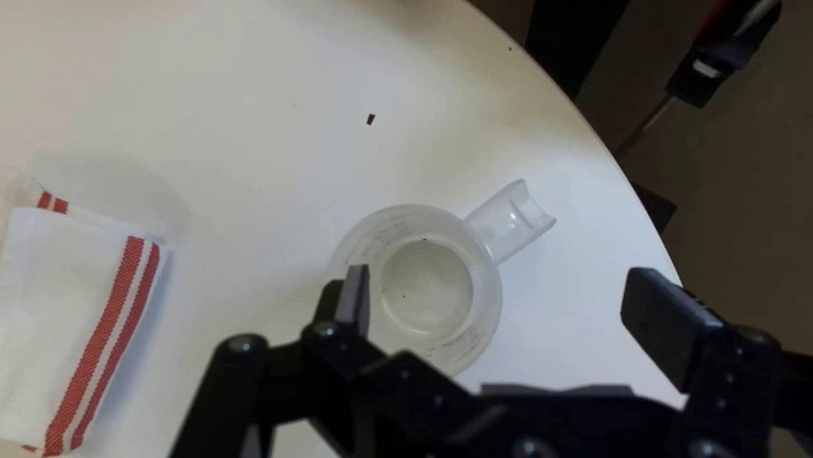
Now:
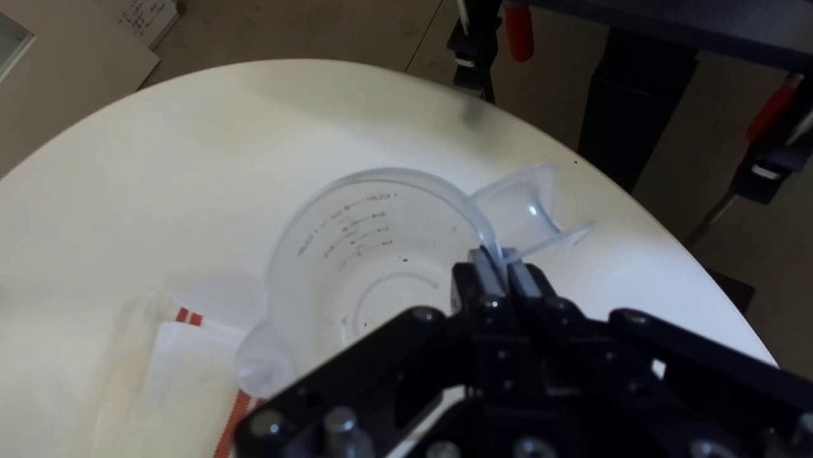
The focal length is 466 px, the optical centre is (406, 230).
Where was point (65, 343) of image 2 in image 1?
out of view
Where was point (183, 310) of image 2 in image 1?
[46, 195]
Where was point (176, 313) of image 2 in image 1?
[38, 198]
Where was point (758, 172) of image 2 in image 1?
[699, 69]
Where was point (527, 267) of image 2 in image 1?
on the gripper
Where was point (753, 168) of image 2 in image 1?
[694, 63]
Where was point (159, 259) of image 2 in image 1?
[23, 134]
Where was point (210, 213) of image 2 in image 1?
[84, 81]
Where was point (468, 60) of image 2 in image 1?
out of view
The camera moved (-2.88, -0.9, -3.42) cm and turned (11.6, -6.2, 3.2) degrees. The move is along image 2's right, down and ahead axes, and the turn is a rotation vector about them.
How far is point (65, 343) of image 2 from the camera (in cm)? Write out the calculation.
Same point in image 1: out of view, so can't triangulate
Estimated depth ≈ 44.3 cm
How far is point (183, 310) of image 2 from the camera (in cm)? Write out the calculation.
Same point in image 1: (46, 195)
Lens distortion: small
Corrected for the turn = (46, 195) rotated by (-11.6, 6.2, -3.2) degrees = (119, 307)
Parallax in x = 119 − 183 = -64 px
Pixels from centre = 119 − 406 = -287 px
Depth = (focal length × move right − pixels from centre × move ahead) / parallax = (466 × (-2.88) − (-287) × (-3.42)) / (-64) = (-1342.08 − 981.54) / (-64) = -2323.62 / (-64) = 36.3 cm
